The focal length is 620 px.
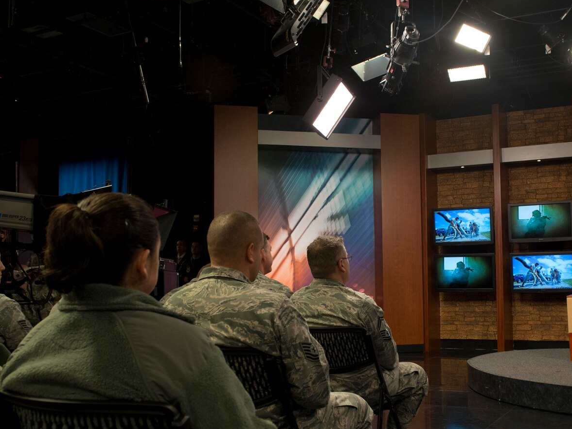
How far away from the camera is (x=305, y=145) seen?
8.61m

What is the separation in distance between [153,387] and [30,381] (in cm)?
25

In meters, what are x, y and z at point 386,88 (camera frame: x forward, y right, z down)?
(6.84, 1.11, -1.38)

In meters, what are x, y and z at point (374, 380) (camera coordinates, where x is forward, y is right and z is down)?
(2.84, 0.41, 0.77)

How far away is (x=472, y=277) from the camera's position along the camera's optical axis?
28.3 feet

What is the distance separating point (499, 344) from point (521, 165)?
8.44ft

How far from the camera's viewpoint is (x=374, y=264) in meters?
8.71

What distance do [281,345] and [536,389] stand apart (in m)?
3.59

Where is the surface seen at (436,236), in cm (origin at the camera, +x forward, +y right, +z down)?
(883, 216, 31)

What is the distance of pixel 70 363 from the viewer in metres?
1.13

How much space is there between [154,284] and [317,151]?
7673mm

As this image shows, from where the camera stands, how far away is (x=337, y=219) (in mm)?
8828

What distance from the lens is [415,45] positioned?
20.3 ft

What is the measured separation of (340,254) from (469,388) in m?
3.48

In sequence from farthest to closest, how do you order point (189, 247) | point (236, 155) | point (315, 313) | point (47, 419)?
point (189, 247), point (236, 155), point (315, 313), point (47, 419)

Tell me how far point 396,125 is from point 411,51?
97.9 inches

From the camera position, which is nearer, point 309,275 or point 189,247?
point 309,275

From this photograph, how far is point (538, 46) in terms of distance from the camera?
7742mm

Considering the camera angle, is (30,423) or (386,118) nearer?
(30,423)

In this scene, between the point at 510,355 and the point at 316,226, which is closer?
the point at 510,355

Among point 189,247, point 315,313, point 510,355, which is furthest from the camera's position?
point 189,247

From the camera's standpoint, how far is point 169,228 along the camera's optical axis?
12.1ft

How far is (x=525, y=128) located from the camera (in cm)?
902
